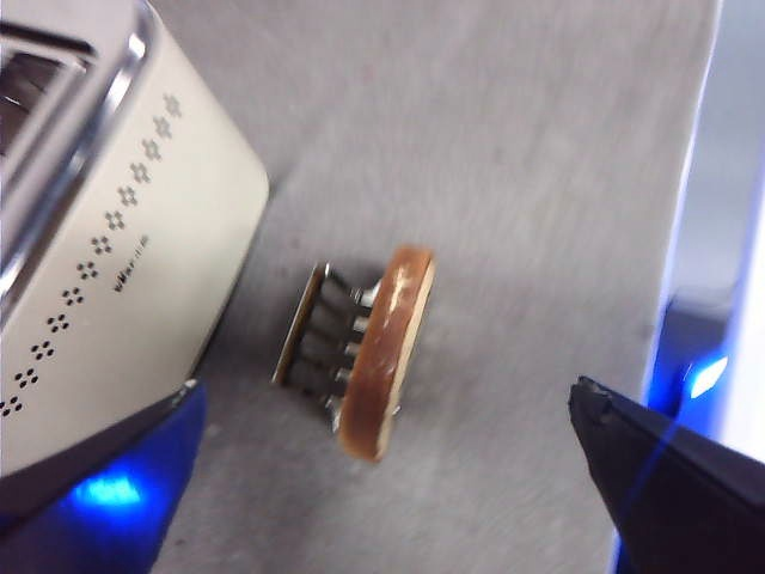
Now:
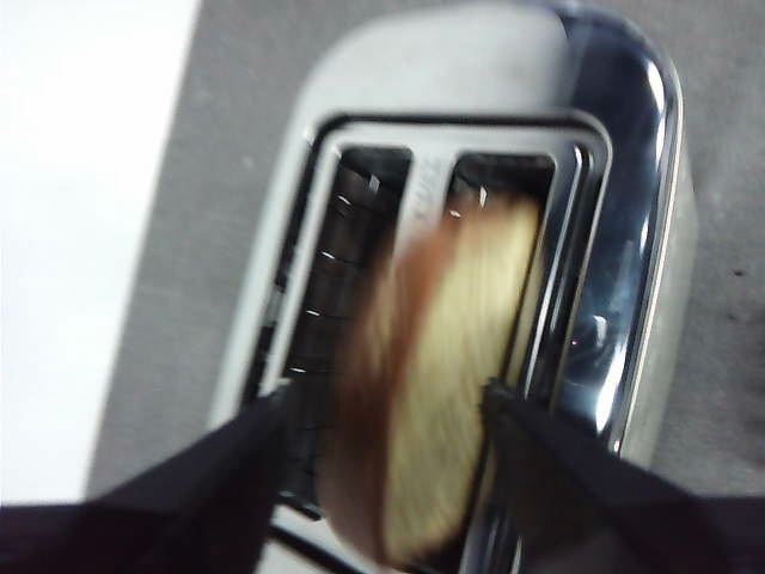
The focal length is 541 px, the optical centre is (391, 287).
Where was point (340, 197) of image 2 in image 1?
out of view
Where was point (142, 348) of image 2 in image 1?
out of view
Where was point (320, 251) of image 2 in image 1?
out of view
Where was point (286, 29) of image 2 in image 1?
out of view
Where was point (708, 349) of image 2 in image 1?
[269, 293]
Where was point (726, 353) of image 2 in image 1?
[280, 297]
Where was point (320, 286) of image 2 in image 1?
out of view
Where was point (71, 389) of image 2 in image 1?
out of view
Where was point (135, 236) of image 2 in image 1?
out of view
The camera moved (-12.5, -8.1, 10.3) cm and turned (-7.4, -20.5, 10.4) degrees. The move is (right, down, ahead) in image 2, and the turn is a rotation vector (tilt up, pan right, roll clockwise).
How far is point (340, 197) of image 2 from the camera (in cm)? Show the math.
Same point in image 1: out of view, so can't triangulate
Depth by eye ≈ 24.0 cm
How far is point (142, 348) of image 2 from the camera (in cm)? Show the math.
Same point in image 1: out of view, so can't triangulate
Depth by eye ≈ 56.4 cm
